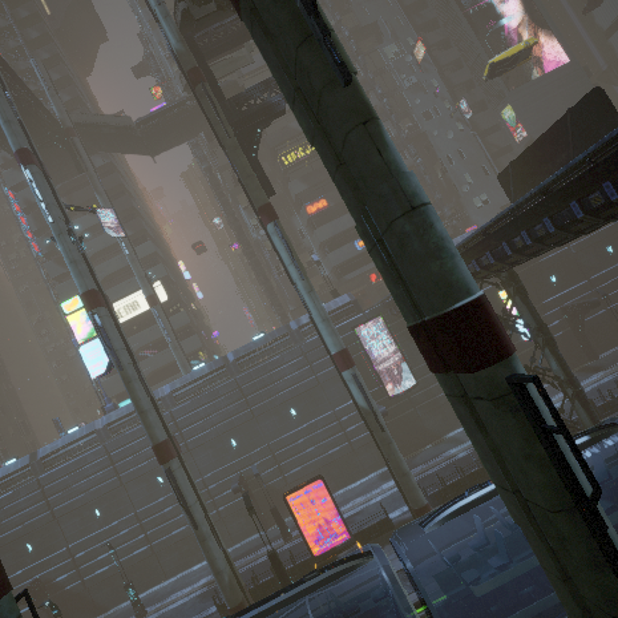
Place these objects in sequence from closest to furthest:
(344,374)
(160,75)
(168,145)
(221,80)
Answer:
(344,374), (221,80), (168,145), (160,75)

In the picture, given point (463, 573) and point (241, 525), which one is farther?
point (241, 525)

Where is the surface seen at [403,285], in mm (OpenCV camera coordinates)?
(1813, -444, 8604)

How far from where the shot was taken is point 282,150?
48417 millimetres

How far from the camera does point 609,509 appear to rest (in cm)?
1158

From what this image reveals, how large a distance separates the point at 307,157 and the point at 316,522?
120 ft

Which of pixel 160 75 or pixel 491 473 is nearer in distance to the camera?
pixel 491 473

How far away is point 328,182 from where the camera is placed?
158ft

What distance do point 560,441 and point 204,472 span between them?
31.1 metres

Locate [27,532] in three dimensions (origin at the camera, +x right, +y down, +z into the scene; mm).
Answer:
(-22641, 17923, 31174)

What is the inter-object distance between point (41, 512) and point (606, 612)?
124 ft

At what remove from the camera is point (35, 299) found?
7152 centimetres

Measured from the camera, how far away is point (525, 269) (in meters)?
37.7

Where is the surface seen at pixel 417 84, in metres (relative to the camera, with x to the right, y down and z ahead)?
(12.54, -26.31, 53.41)

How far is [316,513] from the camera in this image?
102 ft

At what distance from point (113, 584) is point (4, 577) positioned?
3030 centimetres

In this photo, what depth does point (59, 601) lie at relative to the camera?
3058cm

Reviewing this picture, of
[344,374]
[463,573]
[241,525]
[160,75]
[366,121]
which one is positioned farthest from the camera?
[160,75]

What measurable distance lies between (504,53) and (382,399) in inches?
1130

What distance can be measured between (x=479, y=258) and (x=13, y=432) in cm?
5793

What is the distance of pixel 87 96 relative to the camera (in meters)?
56.4

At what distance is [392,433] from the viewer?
34.9m

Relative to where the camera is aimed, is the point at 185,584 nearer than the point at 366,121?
No
